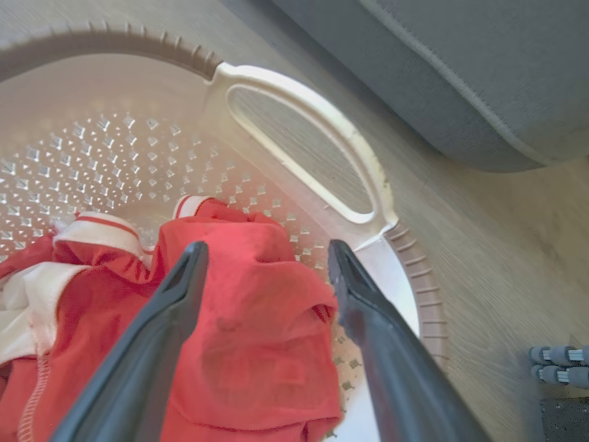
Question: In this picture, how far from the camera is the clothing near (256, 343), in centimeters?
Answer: Somewhere near 15 centimeters.

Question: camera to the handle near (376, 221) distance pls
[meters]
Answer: It's about 0.15 meters away.

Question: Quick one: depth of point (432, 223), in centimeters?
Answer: Roughly 41 centimeters from the viewpoint.

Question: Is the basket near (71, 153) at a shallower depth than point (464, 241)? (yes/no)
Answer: Yes

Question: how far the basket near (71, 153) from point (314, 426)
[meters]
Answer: Just about 0.19 meters.

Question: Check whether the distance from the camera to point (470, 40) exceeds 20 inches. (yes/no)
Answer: No

